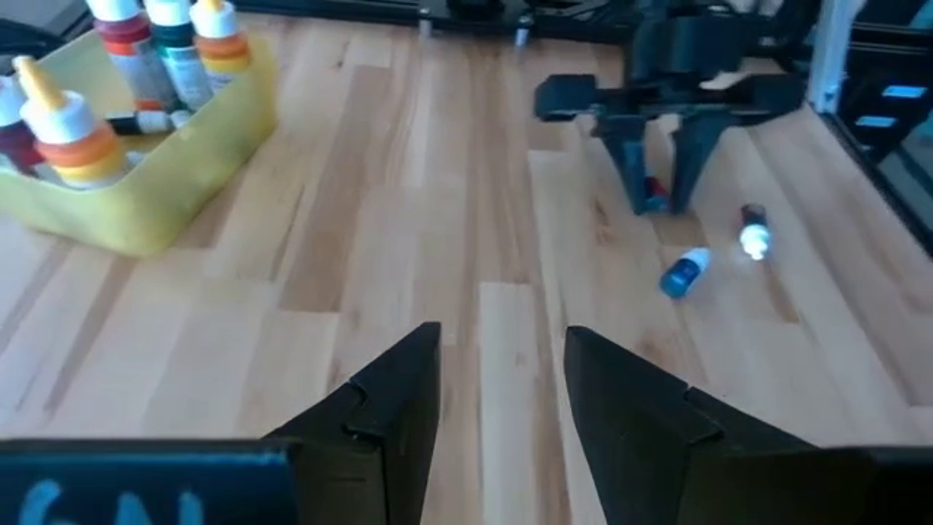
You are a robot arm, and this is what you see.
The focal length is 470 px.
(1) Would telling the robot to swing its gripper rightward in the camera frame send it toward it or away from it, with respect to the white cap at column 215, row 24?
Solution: away from it
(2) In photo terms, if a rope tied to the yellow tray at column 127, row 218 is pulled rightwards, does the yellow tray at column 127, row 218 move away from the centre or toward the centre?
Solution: toward the centre
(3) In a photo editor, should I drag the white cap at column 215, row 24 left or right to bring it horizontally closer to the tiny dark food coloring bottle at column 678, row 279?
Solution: right
